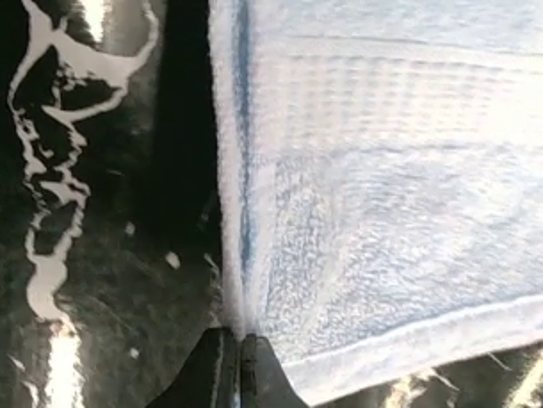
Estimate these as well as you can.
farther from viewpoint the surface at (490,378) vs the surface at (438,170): The surface at (490,378).
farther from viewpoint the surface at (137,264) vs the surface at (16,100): The surface at (137,264).
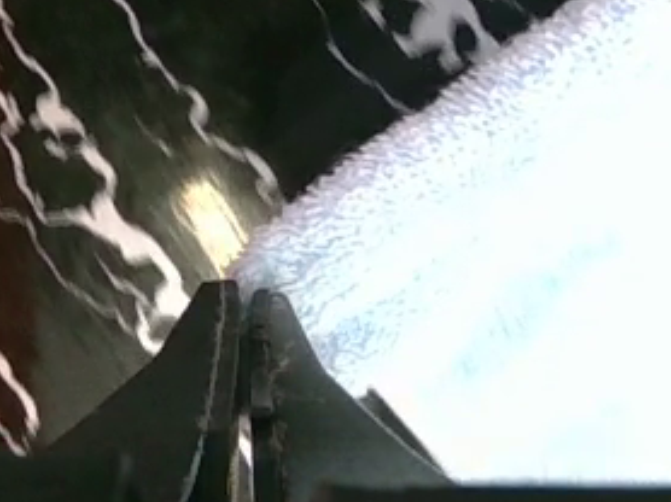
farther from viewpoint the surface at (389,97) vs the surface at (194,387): The surface at (389,97).
